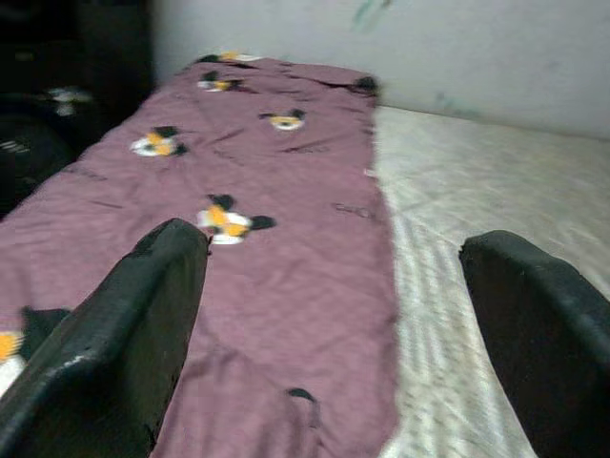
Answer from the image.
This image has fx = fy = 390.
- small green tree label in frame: NO
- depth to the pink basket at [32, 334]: Not visible
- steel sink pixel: Can't see any steel sink
